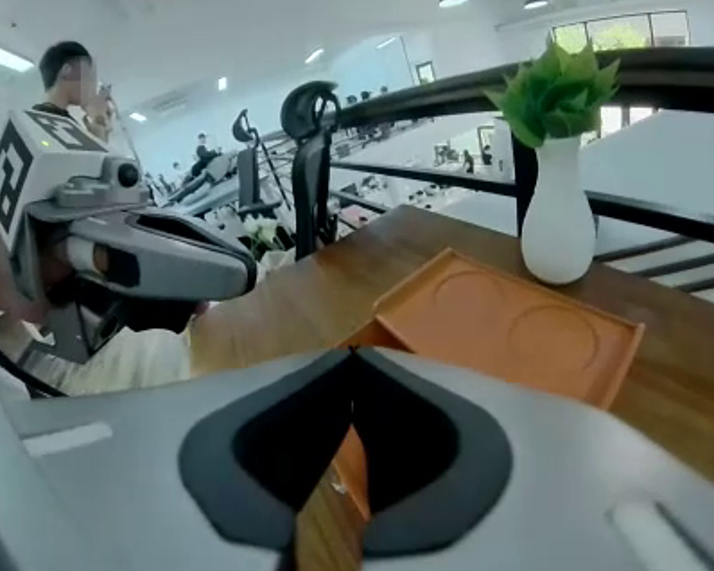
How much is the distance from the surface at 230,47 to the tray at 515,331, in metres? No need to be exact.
5.47 m.
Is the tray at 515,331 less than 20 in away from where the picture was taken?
Yes.
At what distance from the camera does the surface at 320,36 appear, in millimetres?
3658 mm.
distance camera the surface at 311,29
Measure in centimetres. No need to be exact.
348 cm.
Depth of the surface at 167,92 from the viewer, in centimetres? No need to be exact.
333 cm.
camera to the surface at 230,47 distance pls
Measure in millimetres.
3220 mm.
